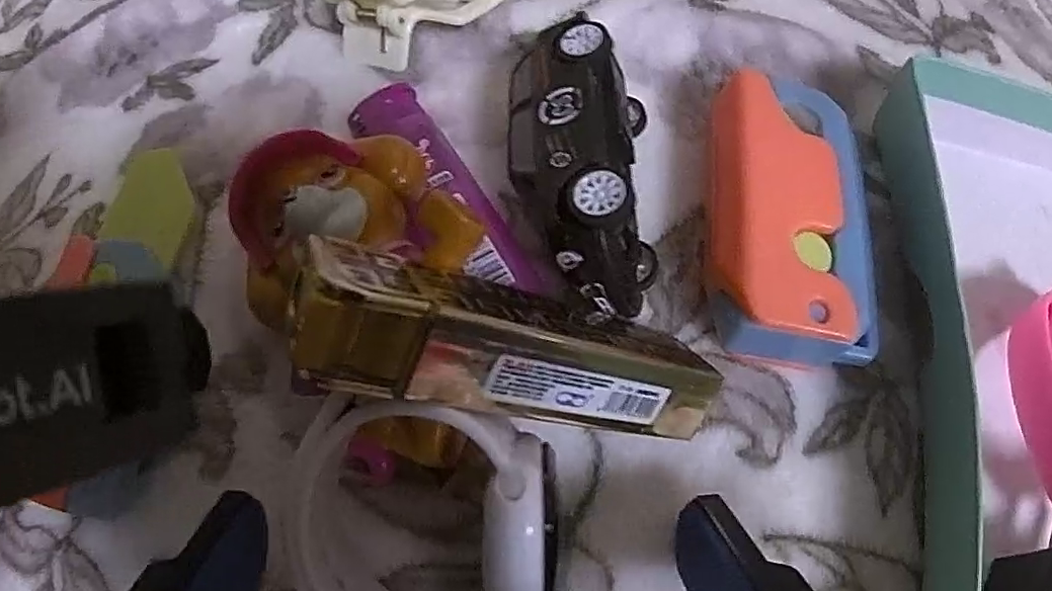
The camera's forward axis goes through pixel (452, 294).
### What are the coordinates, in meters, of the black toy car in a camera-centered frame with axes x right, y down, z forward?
[0.022, -0.042, 0.122]

